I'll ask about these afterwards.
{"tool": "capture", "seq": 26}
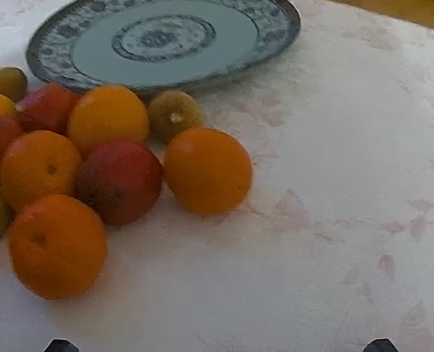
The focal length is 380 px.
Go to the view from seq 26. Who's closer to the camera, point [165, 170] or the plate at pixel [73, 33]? Point [165, 170].
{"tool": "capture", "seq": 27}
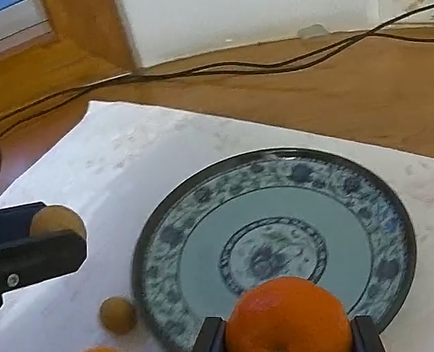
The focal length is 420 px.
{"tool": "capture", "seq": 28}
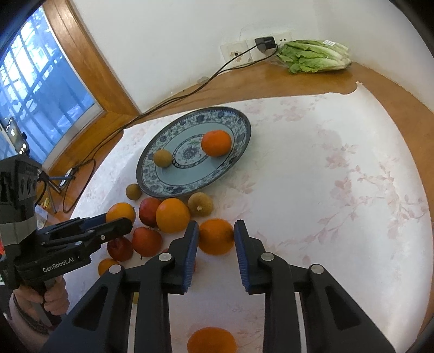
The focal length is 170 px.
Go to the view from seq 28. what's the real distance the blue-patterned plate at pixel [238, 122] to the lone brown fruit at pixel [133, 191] 17.5 centimeters.
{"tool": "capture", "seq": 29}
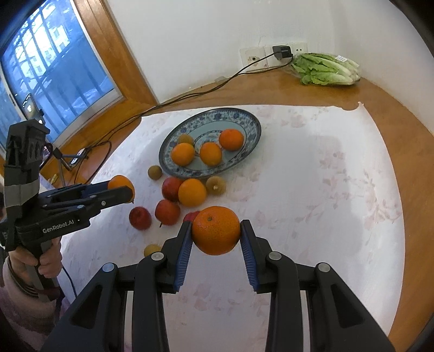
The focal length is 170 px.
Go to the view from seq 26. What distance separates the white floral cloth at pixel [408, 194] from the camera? 15.7 centimeters.
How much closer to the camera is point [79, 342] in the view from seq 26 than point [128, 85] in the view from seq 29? 32.7 centimeters.
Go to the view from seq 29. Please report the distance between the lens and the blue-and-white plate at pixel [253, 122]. 26.3 centimeters.
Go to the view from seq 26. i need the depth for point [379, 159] 17.2 centimeters.
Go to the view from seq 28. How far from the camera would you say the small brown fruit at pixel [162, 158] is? 21.9 centimeters.
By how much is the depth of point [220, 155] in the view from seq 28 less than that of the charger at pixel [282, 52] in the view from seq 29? 18.4 centimeters.
